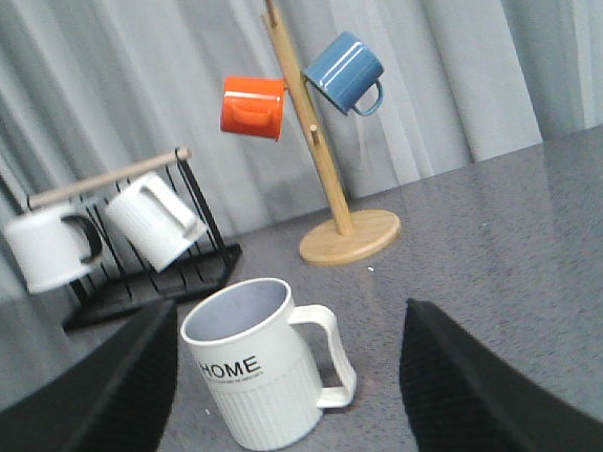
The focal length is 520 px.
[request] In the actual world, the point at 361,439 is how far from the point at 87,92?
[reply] 68.1 cm
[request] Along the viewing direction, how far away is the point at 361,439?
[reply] 35.7 cm
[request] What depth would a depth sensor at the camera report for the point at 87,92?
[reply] 80.1 cm
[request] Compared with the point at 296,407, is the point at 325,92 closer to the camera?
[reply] no
